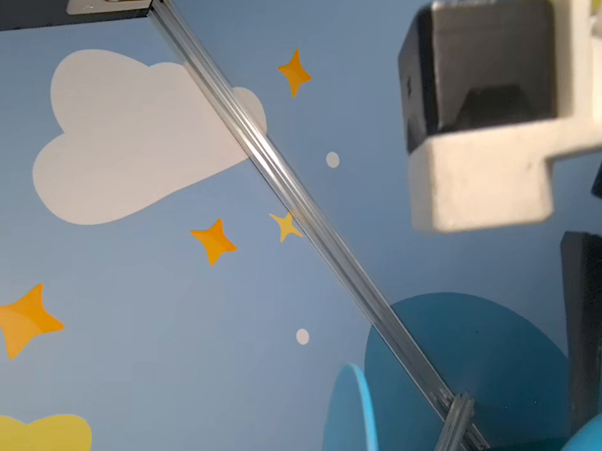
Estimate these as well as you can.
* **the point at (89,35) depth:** 69.9 centimeters.
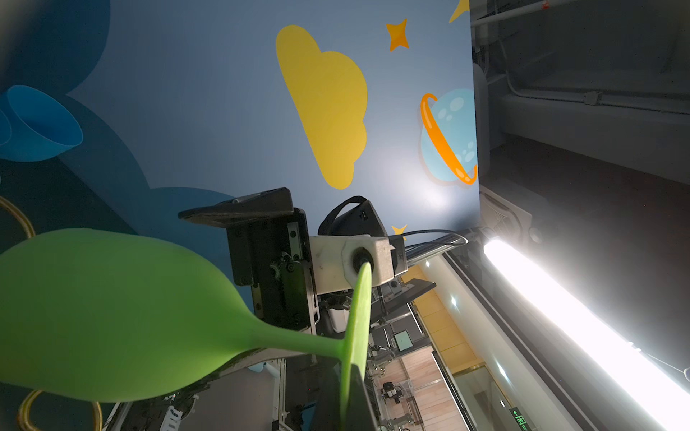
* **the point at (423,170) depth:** 70.6 centimeters.
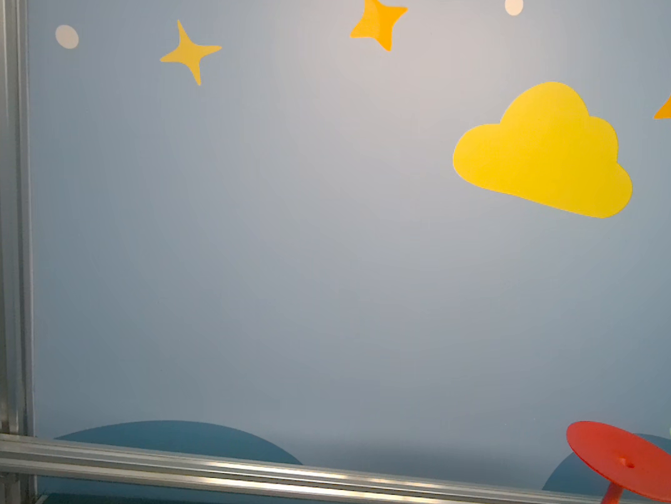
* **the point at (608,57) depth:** 50.5 centimeters.
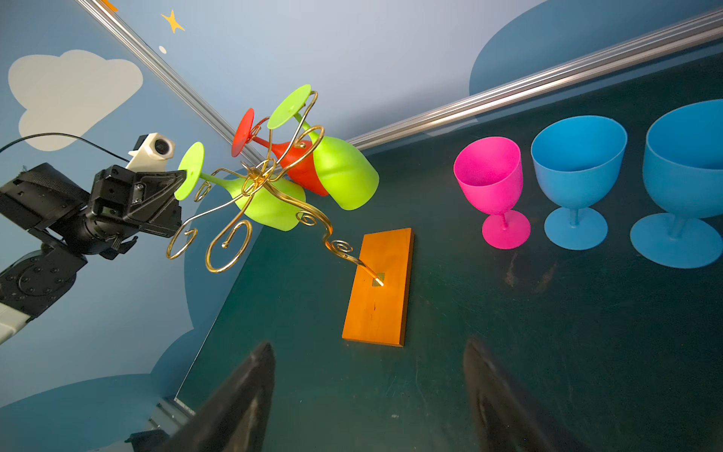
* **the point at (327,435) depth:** 41.3 centimeters.
